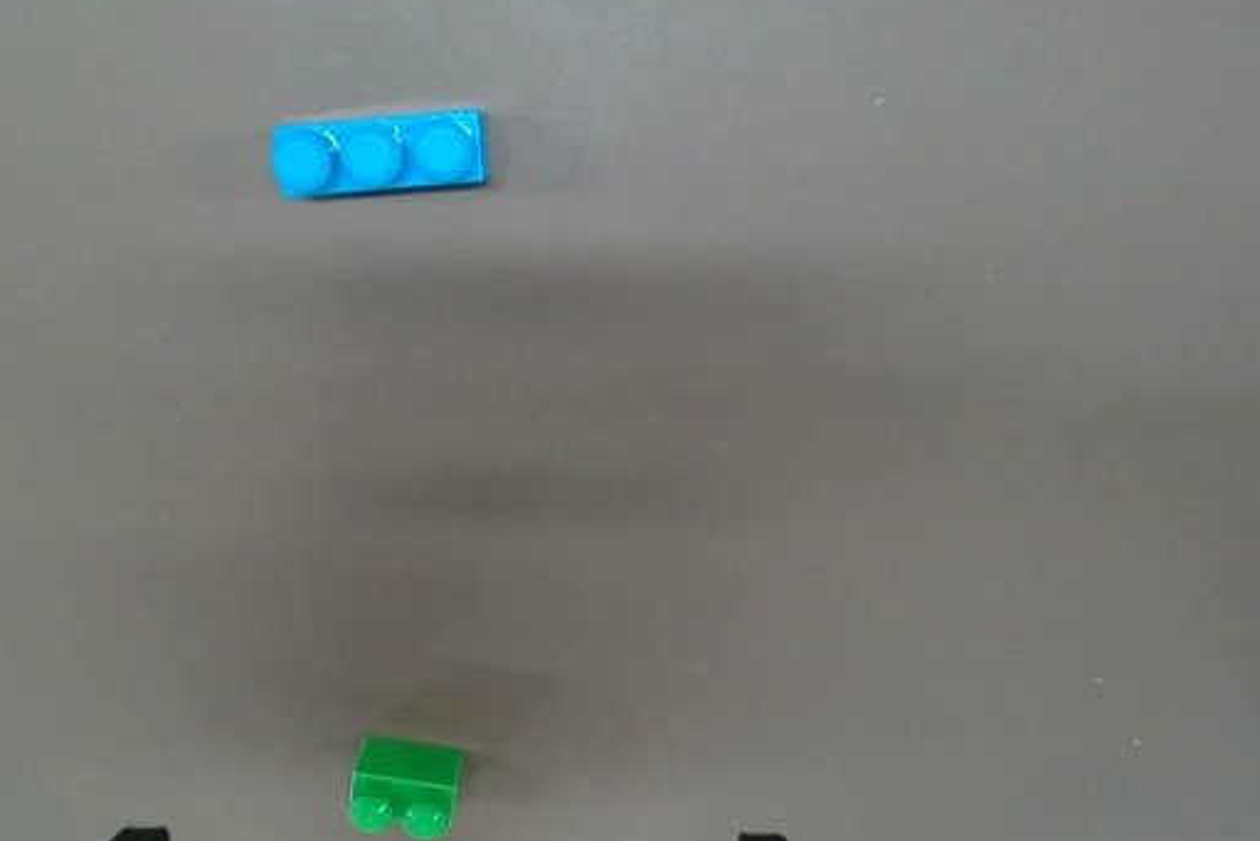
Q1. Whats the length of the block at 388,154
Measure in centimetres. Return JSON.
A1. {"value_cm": 9.4}

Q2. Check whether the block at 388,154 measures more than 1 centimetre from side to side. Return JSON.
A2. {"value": true}

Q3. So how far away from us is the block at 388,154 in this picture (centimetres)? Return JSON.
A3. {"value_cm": 42.4}

